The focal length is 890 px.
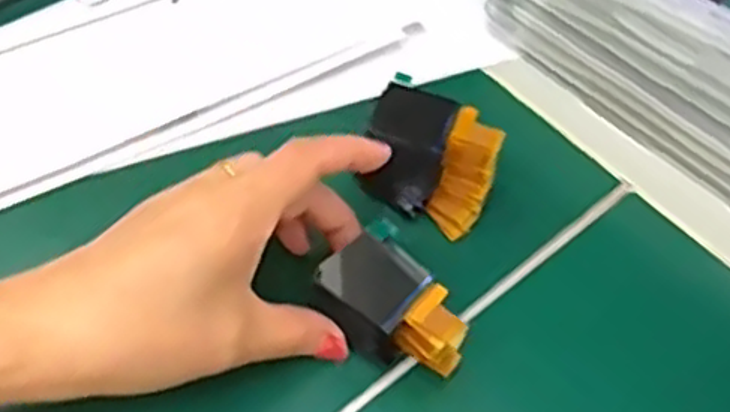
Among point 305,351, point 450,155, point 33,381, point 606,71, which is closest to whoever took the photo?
point 33,381

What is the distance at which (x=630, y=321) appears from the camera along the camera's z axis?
36.3 cm

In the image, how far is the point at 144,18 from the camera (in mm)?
447

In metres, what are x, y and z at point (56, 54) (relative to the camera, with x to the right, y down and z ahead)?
(-0.150, -0.074, 0.438)

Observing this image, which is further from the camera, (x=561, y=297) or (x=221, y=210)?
(x=561, y=297)

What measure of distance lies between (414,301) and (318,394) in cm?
5.4

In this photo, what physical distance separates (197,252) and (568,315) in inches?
6.22

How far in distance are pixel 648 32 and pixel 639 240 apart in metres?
0.09

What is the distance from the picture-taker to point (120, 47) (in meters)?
0.45

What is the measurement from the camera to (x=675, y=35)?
1.202 feet

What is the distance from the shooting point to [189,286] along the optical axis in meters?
0.28

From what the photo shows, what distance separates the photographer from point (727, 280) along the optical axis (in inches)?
14.68

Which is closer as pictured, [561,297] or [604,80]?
[561,297]

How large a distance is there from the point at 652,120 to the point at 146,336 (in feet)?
0.81

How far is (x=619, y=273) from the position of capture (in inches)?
14.63

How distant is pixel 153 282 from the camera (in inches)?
11.03

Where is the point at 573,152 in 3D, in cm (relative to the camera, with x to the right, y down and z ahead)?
(9.5, -2.5, 40.5)

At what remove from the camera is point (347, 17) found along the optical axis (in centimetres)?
46.7

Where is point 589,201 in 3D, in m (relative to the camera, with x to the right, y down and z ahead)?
(0.098, -0.002, 0.389)

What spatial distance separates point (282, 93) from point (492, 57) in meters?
0.11

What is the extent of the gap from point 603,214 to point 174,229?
189mm

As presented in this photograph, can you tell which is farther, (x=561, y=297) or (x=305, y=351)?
(x=561, y=297)

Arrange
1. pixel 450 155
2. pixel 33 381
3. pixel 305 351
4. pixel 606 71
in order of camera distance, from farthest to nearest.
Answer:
pixel 606 71, pixel 450 155, pixel 305 351, pixel 33 381
